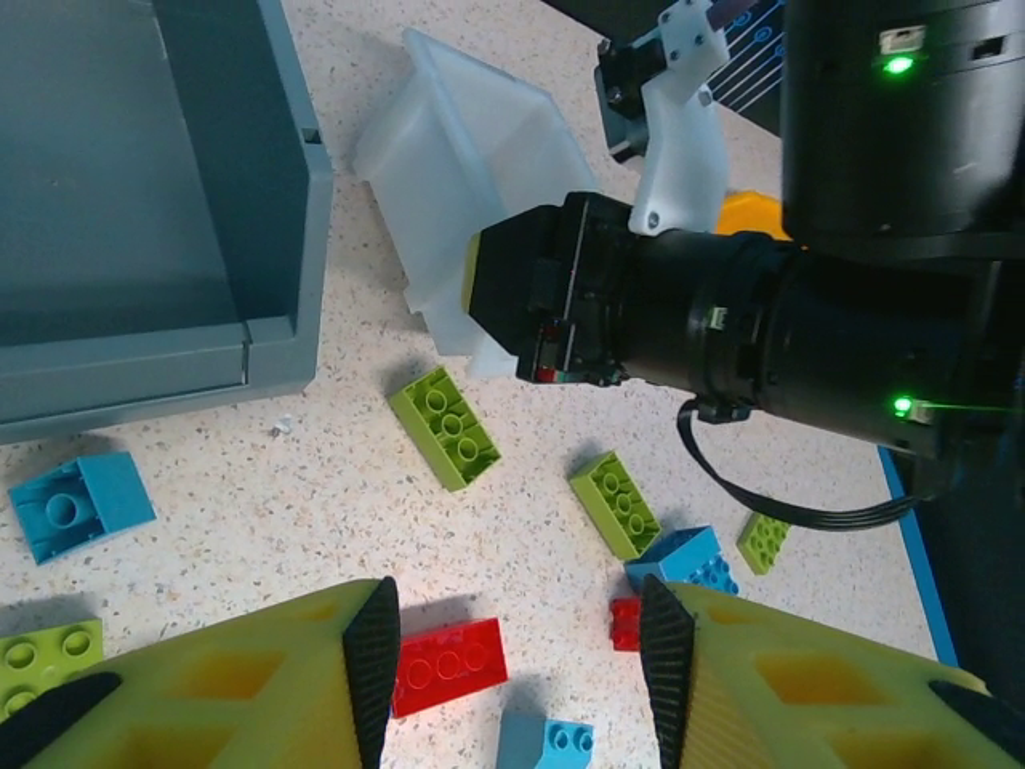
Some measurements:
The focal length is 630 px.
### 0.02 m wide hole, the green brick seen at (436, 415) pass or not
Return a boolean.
false

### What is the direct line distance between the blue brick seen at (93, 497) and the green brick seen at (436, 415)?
16.7 cm

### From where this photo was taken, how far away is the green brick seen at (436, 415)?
35.0 cm

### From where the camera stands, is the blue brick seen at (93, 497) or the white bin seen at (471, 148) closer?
the blue brick

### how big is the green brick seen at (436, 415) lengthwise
6.4 cm

